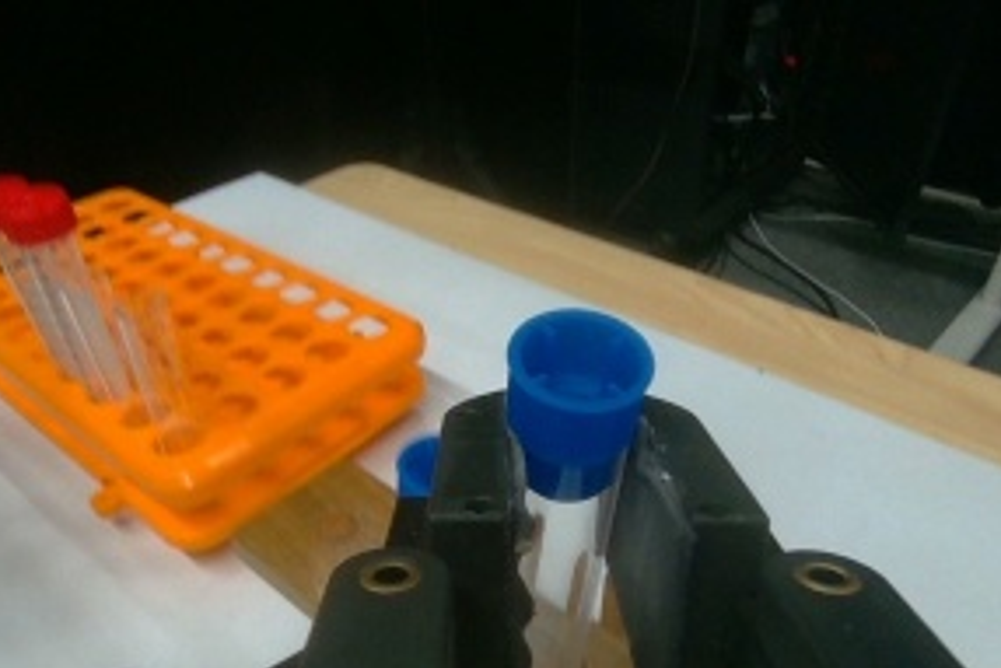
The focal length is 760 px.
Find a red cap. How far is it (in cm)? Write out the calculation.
Location: (40, 218)
Edges: (4, 231), (67, 200)
Size in the image = √((67 − 4)² + (231 − 200)²) = 70 px
Actual size ≈ 2.0 cm
Depth = focal length × actual size ÷ size in the image = 760 × 2.0 ÷ 70 = 21.7 cm
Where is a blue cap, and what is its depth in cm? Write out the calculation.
Location: (579, 358)
Edges: (581, 313), (581, 498)
Size in the image = 498 − 313 = 185 px
Actual size ≈ 2.1 cm
Depth = focal length × actual size ÷ size in the image = 760 × 2.1 ÷ 185 = 8.6 cm
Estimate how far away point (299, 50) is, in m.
1.375
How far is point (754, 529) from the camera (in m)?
0.073
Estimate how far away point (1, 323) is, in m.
0.323
